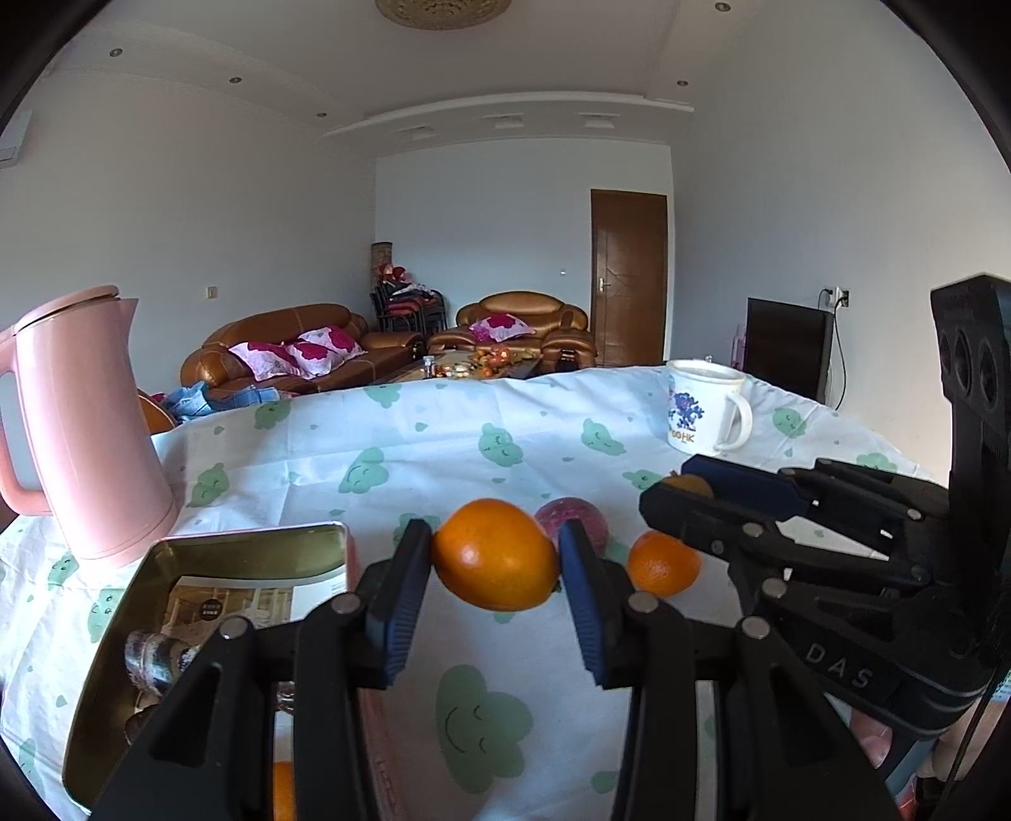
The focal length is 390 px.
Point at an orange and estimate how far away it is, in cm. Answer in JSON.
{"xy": [493, 557], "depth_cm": 10.4}
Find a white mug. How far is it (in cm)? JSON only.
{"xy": [703, 400], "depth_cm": 37.7}
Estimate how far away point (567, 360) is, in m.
3.275
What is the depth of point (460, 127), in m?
3.212
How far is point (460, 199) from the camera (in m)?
3.892
